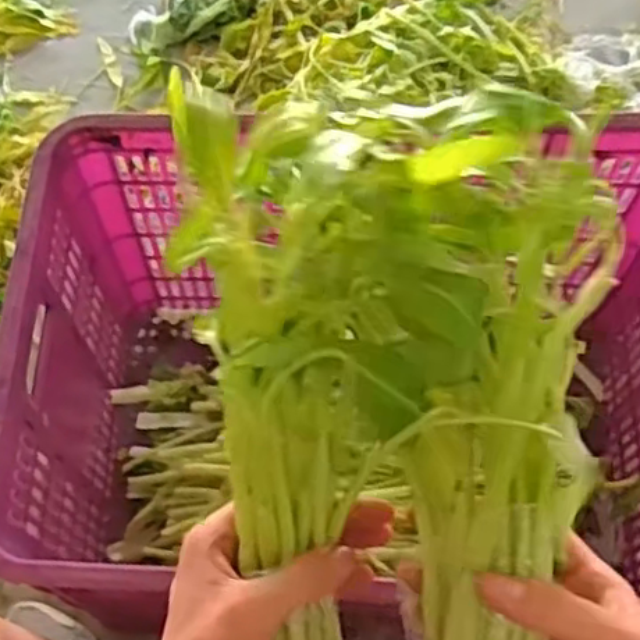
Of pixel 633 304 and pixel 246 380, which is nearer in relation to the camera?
pixel 246 380

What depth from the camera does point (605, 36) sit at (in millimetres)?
1322

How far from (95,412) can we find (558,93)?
77.3 centimetres

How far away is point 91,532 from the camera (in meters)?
0.927

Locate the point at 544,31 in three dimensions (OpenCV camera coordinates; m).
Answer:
(0.318, -0.415, 1.322)

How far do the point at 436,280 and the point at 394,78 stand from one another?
78.0cm

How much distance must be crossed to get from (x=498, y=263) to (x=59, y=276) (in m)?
0.493

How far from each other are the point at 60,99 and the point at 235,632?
1061 mm

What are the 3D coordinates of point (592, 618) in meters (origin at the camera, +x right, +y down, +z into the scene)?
(0.114, 0.128, 0.381)

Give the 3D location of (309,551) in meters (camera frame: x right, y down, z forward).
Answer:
(-0.006, 0.115, 0.427)

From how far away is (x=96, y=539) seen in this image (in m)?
0.951

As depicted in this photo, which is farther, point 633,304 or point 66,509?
point 633,304

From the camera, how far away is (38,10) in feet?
4.374

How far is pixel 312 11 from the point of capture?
1313 millimetres

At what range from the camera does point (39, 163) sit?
748mm

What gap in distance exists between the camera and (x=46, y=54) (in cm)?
130.6

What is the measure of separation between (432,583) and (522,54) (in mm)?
993

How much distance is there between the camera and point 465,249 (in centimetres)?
44.5

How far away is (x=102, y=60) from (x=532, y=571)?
1122 mm

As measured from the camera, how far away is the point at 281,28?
130.2cm

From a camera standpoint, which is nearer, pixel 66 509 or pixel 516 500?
pixel 516 500

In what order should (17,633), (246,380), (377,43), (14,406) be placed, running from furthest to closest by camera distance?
(377,43) → (14,406) → (17,633) → (246,380)

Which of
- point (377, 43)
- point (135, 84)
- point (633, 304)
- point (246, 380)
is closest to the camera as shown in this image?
point (246, 380)
